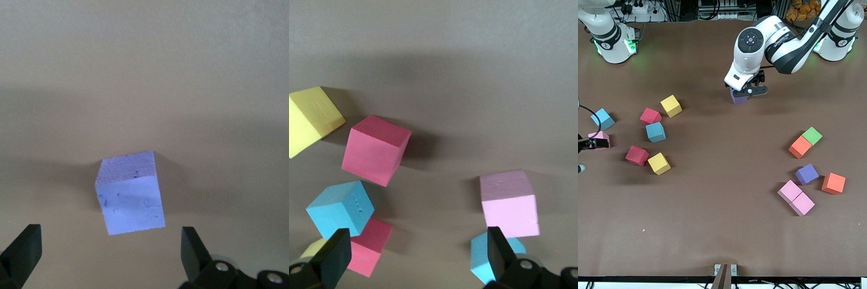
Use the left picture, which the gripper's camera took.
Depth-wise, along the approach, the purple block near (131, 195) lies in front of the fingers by 0.06 meters.
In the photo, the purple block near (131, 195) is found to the right of the gripper.
